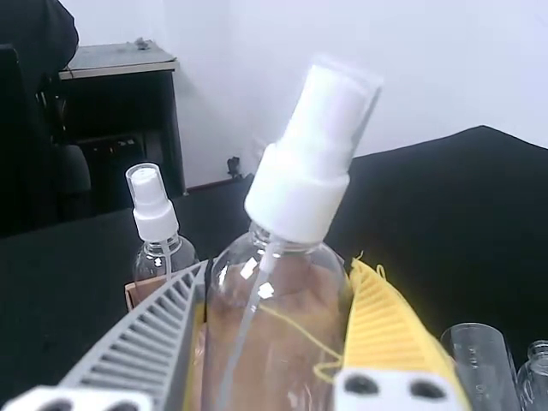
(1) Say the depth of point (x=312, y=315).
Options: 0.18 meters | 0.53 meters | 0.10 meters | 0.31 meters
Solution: 0.10 meters
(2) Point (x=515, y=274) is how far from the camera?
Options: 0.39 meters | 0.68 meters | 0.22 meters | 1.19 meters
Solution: 0.39 meters
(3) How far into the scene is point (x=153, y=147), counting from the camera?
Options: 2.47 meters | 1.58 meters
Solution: 1.58 meters
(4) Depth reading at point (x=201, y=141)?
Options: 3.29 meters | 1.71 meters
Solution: 1.71 meters
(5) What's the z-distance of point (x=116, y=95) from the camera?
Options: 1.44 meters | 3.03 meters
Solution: 1.44 meters
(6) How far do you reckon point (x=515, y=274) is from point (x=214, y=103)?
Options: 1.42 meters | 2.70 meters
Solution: 1.42 meters
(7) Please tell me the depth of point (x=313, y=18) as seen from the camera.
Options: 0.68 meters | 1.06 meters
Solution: 1.06 meters
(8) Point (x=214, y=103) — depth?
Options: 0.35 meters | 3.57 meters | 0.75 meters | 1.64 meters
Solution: 1.64 meters
